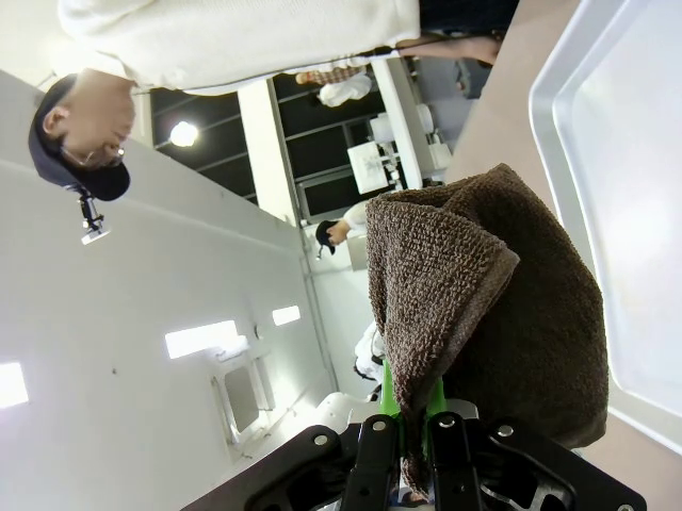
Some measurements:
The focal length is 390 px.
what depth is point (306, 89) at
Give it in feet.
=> about 19.9 feet
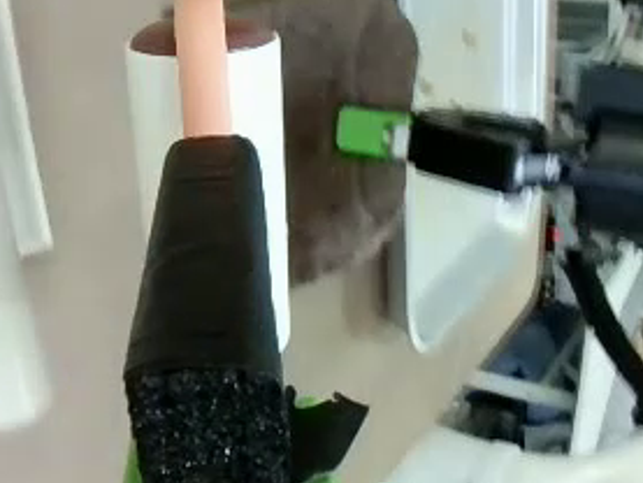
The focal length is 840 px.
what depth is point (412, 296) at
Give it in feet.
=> about 2.0 feet
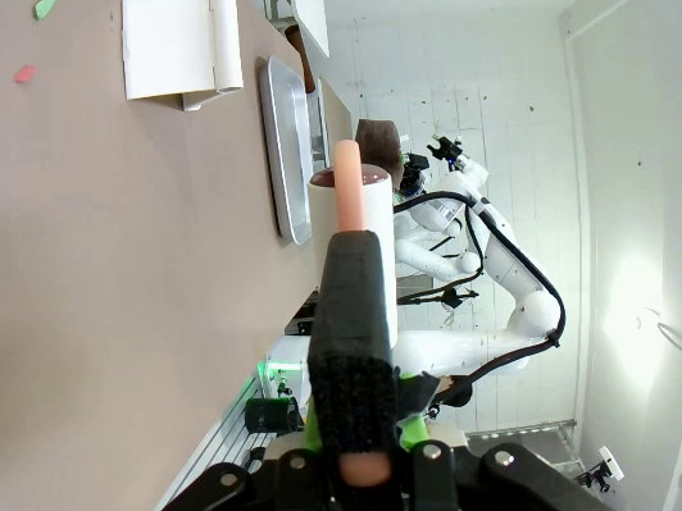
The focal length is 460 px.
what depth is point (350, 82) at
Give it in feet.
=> about 14.0 feet
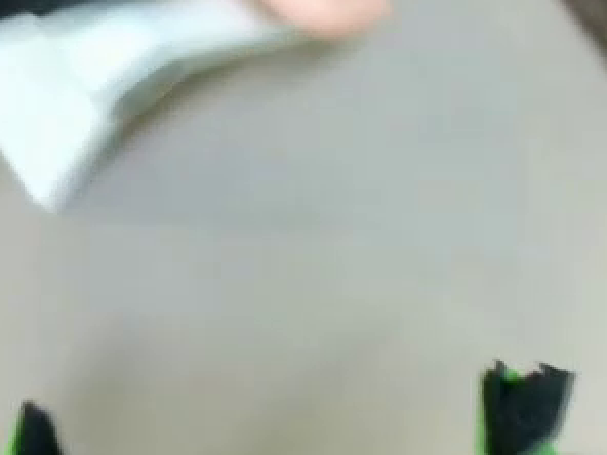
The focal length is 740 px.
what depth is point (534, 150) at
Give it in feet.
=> about 0.9 feet
